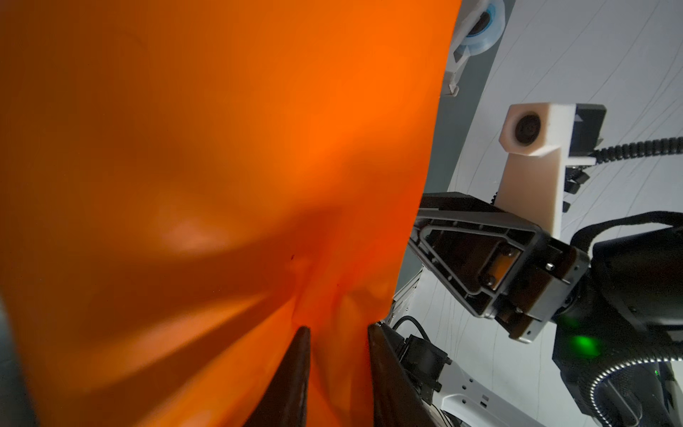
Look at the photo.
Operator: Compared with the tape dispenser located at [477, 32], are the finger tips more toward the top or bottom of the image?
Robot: bottom
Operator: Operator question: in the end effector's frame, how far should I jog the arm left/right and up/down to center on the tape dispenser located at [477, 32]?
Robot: right by 144 millimetres, up by 129 millimetres
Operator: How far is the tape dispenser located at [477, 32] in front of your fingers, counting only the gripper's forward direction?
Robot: approx. 236 millimetres
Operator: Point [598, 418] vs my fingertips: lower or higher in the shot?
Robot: lower
